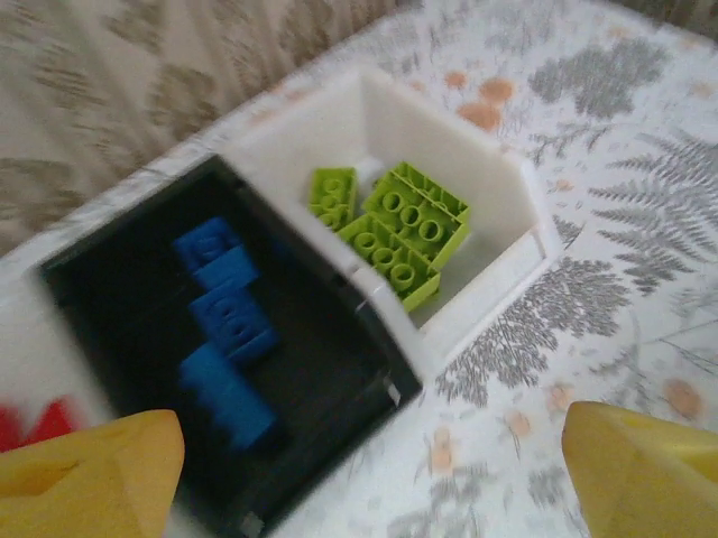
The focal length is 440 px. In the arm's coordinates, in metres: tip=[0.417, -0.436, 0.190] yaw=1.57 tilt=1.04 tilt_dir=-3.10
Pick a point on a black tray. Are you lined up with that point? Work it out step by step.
Black tray: at (135, 280)
Spot straight below the gripper: (396, 506)
Offset right in the image ~ -0.155 m
Offset up in the image ~ 0.124 m
Image right, in the arm's axes = (cos(yaw), sin(yaw)) = (cos(1.57), sin(1.57)) = (0.001, 1.000)
Image up, in the arm's axes = (-sin(yaw), cos(yaw)) = (-1.000, 0.001)
Move = offset right * image right + offset up * image up = -0.155 * (0.001, 1.000) + 0.124 * (-1.000, 0.001) = (-0.124, -0.155) m
Goal = tip + move = (0.417, -0.436) + (-0.124, -0.155) = (0.293, -0.591) m
Length of the move = sqrt((-0.124)**2 + (-0.155)**2) = 0.198 m
Lined up (within 0.02 m)? 0.198 >= 0.02, so no
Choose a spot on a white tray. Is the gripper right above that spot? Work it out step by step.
White tray: at (494, 202)
Spot straight below the gripper: (396, 506)
Offset right in the image ~ 0.071 m
Offset up in the image ~ 0.162 m
Image right, in the arm's axes = (cos(yaw), sin(yaw)) = (cos(1.57), sin(1.57)) = (0.001, 1.000)
Image up, in the arm's axes = (-sin(yaw), cos(yaw)) = (-1.000, 0.001)
Move = offset right * image right + offset up * image up = 0.071 * (0.001, 1.000) + 0.162 * (-1.000, 0.001) = (-0.162, 0.071) m
Goal = tip + move = (0.417, -0.436) + (-0.162, 0.071) = (0.255, -0.365) m
Length of the move = sqrt((-0.162)**2 + 0.071**2) = 0.177 m
Lined up (within 0.02 m)? 0.177 >= 0.02, so no
